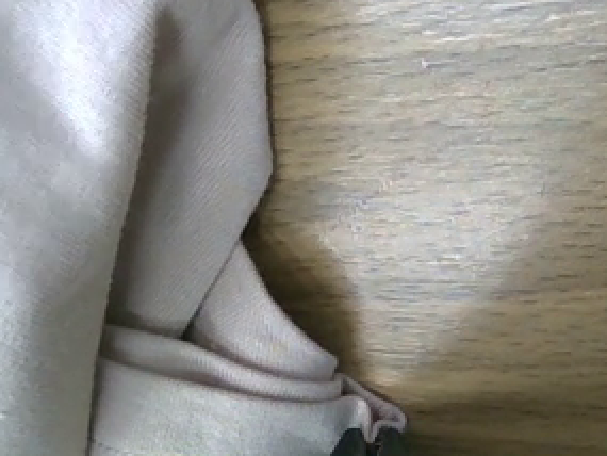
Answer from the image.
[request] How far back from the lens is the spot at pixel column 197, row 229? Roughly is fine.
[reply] 14 centimeters
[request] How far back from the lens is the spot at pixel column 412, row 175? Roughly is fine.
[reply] 13 centimeters
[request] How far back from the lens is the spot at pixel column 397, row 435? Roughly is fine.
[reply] 14 centimeters
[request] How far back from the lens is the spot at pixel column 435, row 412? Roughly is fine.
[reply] 14 centimeters
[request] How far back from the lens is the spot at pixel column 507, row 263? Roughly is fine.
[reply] 12 centimeters
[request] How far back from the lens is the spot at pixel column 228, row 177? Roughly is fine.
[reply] 14 centimeters
